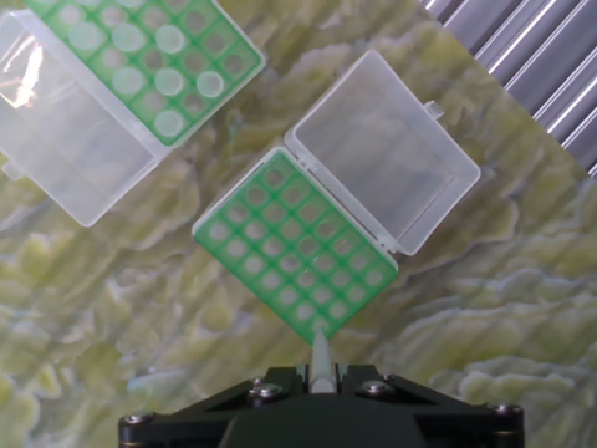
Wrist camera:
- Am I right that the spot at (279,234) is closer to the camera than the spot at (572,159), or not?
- yes
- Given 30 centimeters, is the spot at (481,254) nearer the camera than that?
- no
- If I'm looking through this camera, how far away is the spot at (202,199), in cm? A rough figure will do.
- roughly 51 centimeters
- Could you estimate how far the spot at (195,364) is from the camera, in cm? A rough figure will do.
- roughly 56 centimeters
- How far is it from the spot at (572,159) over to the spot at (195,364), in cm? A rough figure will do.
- roughly 41 centimeters
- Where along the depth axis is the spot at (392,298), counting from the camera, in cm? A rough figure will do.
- roughly 54 centimeters
